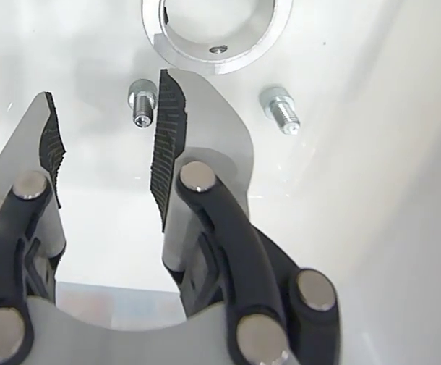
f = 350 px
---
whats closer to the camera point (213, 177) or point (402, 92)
Between point (213, 177) and point (402, 92), the one more in the foreground is point (213, 177).
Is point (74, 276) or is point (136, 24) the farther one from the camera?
Checking point (74, 276) against point (136, 24), the farther from the camera turns out to be point (74, 276).
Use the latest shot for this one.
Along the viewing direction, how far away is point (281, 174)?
The camera sees point (281, 174) at a depth of 18.6cm.
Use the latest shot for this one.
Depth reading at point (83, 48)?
The range from the camera to point (83, 48) is 12.0cm.
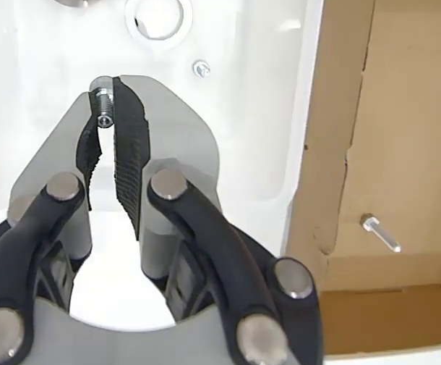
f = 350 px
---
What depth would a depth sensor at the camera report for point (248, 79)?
Looking through the camera, point (248, 79) is about 27.8cm away.
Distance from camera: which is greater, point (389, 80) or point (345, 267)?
Of point (389, 80) and point (345, 267), the more remote from the camera is point (345, 267).
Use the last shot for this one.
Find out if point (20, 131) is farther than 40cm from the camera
No.
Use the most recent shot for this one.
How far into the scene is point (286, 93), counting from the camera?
The range from the camera to point (286, 93) is 29.1cm.
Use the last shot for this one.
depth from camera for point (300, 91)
The z-distance from the camera to point (300, 91) is 19.1cm.
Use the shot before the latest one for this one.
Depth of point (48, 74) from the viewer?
The range from the camera to point (48, 74) is 12.6cm.
